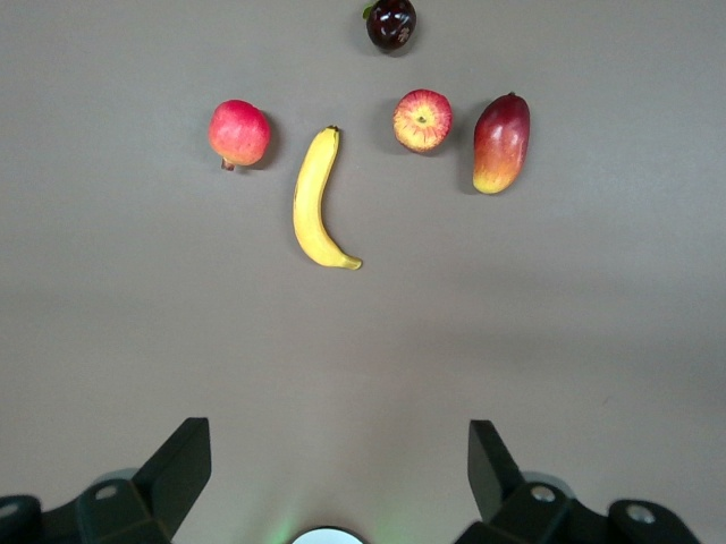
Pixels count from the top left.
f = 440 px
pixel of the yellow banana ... column 311, row 204
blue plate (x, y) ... Not visible
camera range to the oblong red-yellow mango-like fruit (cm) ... 53.1
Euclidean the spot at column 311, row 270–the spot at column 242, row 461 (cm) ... 32.6
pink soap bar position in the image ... Not found
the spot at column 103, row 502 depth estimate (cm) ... 10.0
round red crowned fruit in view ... Y
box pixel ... Not in frame
